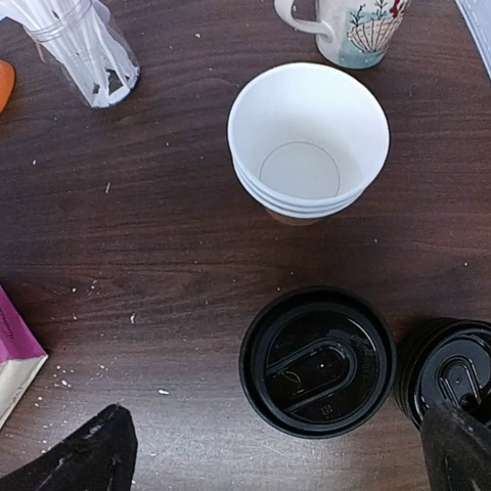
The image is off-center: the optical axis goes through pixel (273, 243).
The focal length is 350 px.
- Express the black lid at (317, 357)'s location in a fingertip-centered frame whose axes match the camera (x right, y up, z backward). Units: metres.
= (0.021, -0.005, -0.081)
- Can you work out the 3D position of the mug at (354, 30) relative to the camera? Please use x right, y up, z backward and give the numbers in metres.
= (0.069, 0.183, -0.255)
